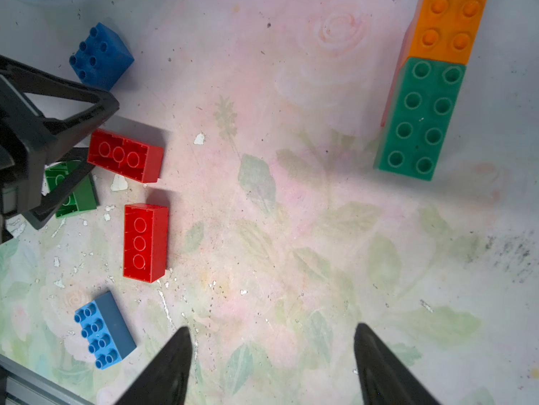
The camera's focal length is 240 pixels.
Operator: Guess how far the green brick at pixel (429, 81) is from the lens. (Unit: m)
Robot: 0.145
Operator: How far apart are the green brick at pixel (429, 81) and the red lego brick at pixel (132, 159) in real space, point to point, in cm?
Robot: 23.4
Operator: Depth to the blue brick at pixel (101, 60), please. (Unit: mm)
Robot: 219
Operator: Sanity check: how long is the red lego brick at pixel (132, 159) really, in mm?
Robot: 68
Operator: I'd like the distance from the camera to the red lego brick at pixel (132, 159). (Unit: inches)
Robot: 8.7
